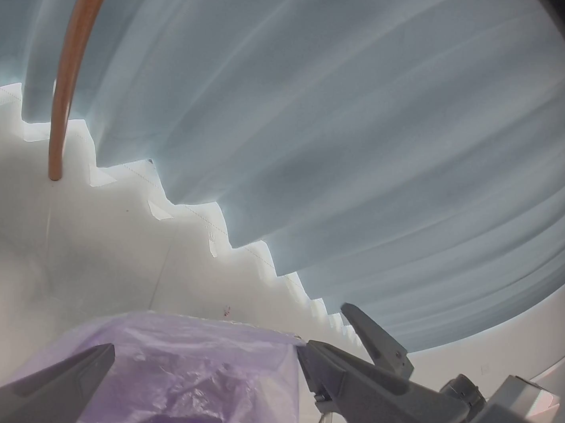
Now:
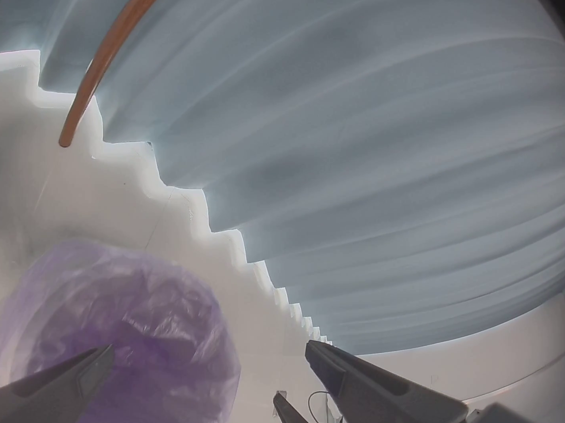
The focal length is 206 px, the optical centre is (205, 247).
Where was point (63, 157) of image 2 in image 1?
[60, 191]
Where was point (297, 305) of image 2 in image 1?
[337, 315]
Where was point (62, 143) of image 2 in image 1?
[52, 177]
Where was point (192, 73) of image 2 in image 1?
[178, 72]
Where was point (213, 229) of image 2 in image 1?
[234, 245]
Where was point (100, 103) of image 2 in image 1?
[90, 126]
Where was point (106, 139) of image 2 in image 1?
[100, 163]
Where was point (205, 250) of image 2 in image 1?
[229, 268]
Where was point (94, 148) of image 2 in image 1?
[91, 176]
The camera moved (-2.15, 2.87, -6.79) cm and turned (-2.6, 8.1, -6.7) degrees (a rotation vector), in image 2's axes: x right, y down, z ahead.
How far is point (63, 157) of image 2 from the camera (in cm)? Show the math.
Same point in image 1: (60, 191)
Lens distortion: too large to triangulate
Estimated depth ≈ 36.4 cm
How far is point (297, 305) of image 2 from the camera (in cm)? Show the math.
Same point in image 1: (337, 315)
Lens distortion: too large to triangulate
Estimated depth ≈ 108.7 cm
